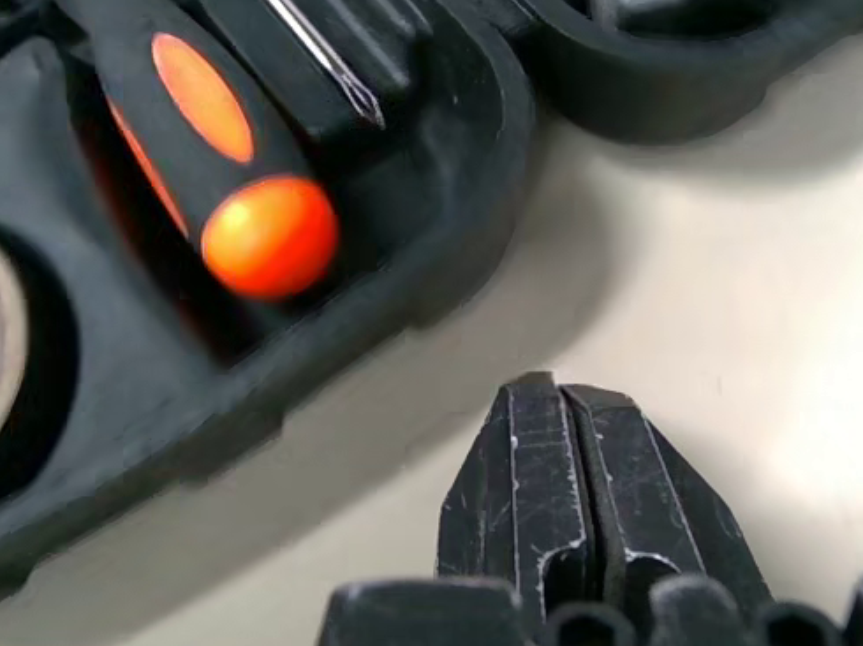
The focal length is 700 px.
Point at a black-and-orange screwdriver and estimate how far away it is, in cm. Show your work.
Location: (219, 154)
Edge pixels: (133, 150), (251, 78)
Size in pixels = sqrt((251 - 133)^2 + (150 - 78)^2) = 138 px
Real size ≈ 2.3 cm
Distance from the camera = focal length * real size / size in pixels = 700 * 2.3 / 138 = 11.7 cm
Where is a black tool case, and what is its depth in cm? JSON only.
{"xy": [168, 375], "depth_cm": 9.9}
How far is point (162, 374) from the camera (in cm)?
9.9
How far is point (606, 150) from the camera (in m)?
0.133
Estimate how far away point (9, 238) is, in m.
0.110
